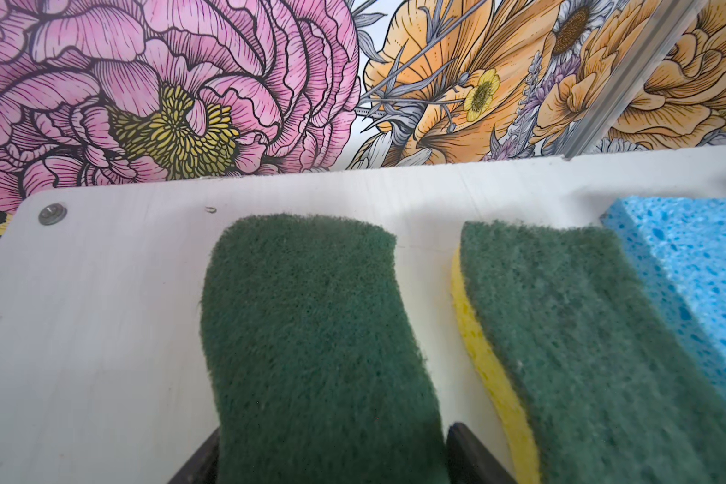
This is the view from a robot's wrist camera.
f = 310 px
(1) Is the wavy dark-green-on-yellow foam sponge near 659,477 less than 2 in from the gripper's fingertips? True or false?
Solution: false
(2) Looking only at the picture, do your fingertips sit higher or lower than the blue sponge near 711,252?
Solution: In the picture, the fingertips appear lower than the blue sponge near 711,252.
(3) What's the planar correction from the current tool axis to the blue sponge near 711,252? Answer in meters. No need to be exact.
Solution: Shift 0.16 m right and 0.03 m up.
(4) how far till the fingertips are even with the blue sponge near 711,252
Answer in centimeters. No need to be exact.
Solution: Something like 6 cm.
